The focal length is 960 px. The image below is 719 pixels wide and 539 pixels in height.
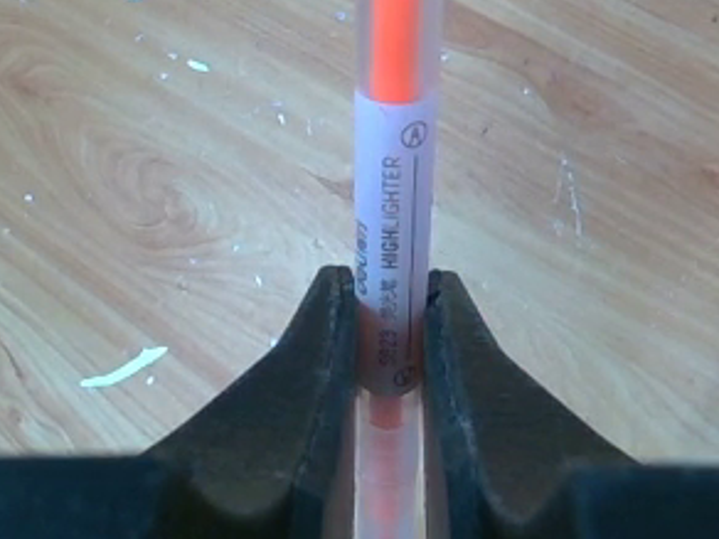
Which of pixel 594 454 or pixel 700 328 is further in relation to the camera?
pixel 700 328

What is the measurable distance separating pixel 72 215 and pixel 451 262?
0.138 meters

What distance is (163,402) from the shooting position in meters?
0.327

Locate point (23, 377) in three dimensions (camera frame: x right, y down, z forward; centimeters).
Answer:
(-11.7, 3.7, 34.4)

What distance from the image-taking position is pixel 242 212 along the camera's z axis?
32.4 centimetres

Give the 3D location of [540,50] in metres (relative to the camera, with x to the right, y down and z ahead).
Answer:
(0.058, -0.070, 0.297)

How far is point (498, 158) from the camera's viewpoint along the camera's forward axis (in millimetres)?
299

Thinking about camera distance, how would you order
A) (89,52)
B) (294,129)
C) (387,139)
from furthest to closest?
(89,52) → (294,129) → (387,139)

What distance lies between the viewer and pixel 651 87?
11.26 inches

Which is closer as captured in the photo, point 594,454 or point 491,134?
point 594,454

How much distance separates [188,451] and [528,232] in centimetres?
22.3

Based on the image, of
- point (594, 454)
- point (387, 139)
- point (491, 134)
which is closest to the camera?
point (594, 454)

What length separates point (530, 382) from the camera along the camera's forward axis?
0.327ft

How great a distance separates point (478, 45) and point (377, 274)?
0.196 metres

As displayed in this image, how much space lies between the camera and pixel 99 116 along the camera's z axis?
34.3 cm

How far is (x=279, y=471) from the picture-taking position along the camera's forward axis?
79mm

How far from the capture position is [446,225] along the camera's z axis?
0.992 ft

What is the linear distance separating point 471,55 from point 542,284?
77 millimetres

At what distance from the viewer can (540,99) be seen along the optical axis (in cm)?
29.6

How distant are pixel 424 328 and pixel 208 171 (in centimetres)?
21.1

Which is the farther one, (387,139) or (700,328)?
(700,328)

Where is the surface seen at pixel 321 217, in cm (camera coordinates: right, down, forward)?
(-1.2, -1.7, 31.5)

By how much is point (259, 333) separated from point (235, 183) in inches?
2.01
